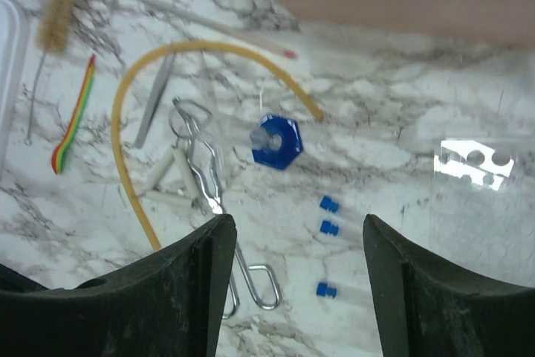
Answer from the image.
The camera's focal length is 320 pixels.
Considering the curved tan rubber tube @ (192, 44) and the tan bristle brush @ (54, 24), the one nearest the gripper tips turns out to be the curved tan rubber tube.
